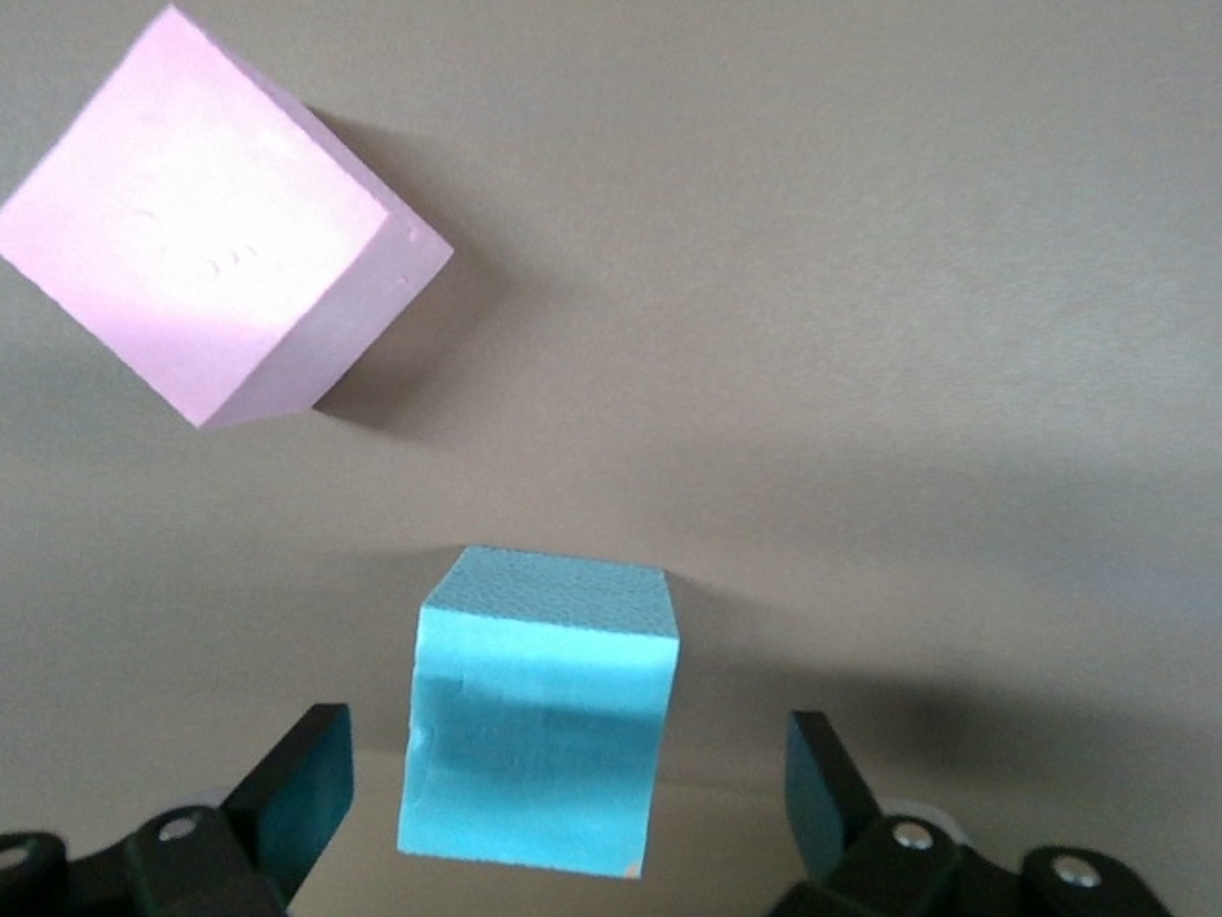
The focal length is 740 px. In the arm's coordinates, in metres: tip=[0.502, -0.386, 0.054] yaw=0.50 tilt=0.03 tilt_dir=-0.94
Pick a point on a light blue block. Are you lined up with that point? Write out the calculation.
Light blue block: pixel (543, 738)
Spot straight below the gripper: (572, 732)
Error right in the image ≈ -0.007 m
Error up in the image ≈ -0.001 m
Image right, in the arm's axes = (cos(yaw), sin(yaw)) = (cos(0.50), sin(0.50)) = (0.878, 0.479)
Image up, in the arm's axes = (-sin(yaw), cos(yaw)) = (-0.479, 0.878)
Move = error right × image right + error up × image up = -0.007 × (0.878, 0.479) + (-0.001) × (-0.479, 0.878) = (-0.006, -0.004) m
New position = tip + move = (0.502, -0.386) + (-0.006, -0.004) = (0.496, -0.390) m
Distance to move = √((-0.006)² + (-0.004)²) = 0.007 m
Lined up (within 0.02 m)? 0.007 < 0.02, so yes
